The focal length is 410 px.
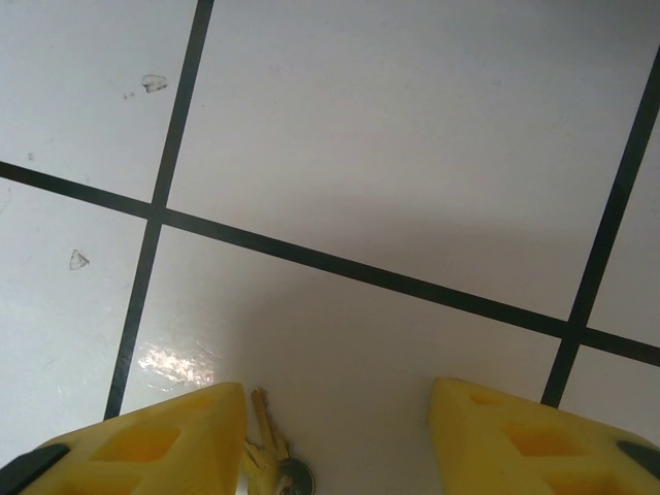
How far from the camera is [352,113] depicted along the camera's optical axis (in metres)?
0.09

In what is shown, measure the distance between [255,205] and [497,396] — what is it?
0.07 meters

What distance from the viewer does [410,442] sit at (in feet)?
0.31

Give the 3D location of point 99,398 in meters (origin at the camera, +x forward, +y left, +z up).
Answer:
(0.104, 0.059, -0.038)

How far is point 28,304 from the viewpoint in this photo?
0.10 meters

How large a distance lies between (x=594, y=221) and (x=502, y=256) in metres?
0.02

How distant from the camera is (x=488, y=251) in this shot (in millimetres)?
89

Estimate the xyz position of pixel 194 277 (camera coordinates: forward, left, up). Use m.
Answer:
(0.098, 0.033, -0.006)

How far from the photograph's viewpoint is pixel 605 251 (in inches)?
3.39

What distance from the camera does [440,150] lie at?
0.09 m

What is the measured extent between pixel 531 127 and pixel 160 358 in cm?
10.2

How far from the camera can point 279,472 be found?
9.9cm

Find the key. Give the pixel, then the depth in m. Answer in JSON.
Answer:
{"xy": [267, 444], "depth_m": 0.099}

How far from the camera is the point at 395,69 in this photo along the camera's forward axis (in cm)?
8.9

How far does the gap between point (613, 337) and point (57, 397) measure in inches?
5.32
